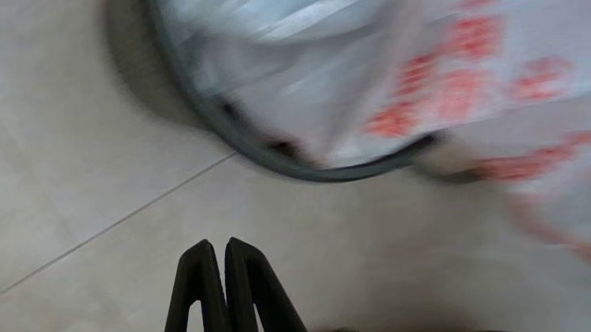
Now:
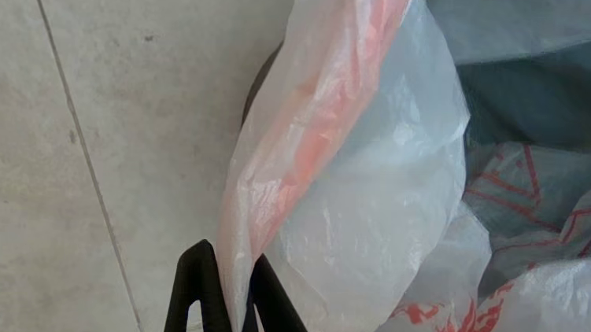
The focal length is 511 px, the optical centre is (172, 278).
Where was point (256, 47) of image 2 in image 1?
out of view
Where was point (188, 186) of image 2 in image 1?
[75, 103]
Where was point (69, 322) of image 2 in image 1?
[5, 250]
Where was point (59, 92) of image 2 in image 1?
out of view
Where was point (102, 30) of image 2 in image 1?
out of view
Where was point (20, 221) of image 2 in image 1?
out of view
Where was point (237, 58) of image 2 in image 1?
out of view
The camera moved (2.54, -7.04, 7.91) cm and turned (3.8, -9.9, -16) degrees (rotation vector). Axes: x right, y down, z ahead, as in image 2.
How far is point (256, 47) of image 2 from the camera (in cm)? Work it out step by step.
Same point in image 1: out of view, so can't triangulate
Depth by eye ≈ 42.9 cm
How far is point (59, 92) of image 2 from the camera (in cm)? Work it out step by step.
Same point in image 1: out of view, so can't triangulate
Depth by eye ≈ 43.6 cm
